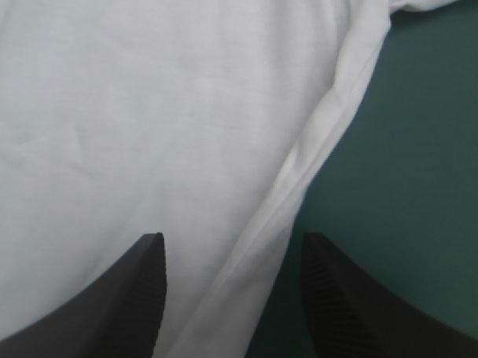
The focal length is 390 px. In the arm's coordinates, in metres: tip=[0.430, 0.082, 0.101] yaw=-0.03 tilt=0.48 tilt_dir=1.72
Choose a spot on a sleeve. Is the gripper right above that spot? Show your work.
Sleeve: at (410, 0)
Going straight down, the gripper lands at: (234, 252)
Gap right in the image ≈ 0.067 m
Gap up in the image ≈ 0.098 m
Image right, in the arm's axes = (cos(yaw), sin(yaw)) = (cos(-0.03), sin(-0.03)) = (1.000, -0.030)
Image up, in the arm's axes = (-sin(yaw), cos(yaw)) = (0.030, 1.000)
Move = gap right * image right + gap up * image up = 0.067 * (1.000, -0.030) + 0.098 * (0.030, 1.000) = (0.070, 0.096) m
New position = tip + move = (0.430, 0.082) + (0.070, 0.096) = (0.500, 0.178) m
Distance to move = sqrt(0.070^2 + 0.096^2) = 0.119 m
Lined up (within 0.02 m)? 0.119 >= 0.02, so no
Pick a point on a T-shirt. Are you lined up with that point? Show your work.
T-shirt: at (182, 114)
Going straight down, the gripper lands at: (234, 252)
Gap right in the image ≈ -0.023 m
Gap up in the image ≈ 0.052 m
Image right, in the arm's axes = (cos(yaw), sin(yaw)) = (cos(-0.03), sin(-0.03)) = (1.000, -0.030)
Image up, in the arm's axes = (-sin(yaw), cos(yaw)) = (0.030, 1.000)
Move = gap right * image right + gap up * image up = -0.023 * (1.000, -0.030) + 0.052 * (0.030, 1.000) = (-0.021, 0.053) m
New position = tip + move = (0.430, 0.082) + (-0.021, 0.053) = (0.409, 0.135) m
Distance to move = sqrt((-0.021)^2 + 0.053^2) = 0.057 m
Lined up (within 0.02 m)? 0.057 >= 0.02, so no
